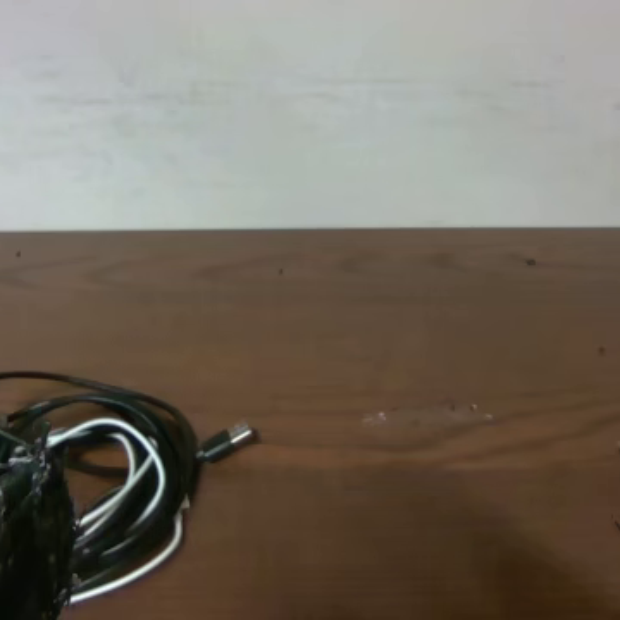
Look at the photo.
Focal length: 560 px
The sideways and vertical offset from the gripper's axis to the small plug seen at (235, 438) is 6 cm to the left and 14 cm down.
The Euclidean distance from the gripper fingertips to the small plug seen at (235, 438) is 25 cm.
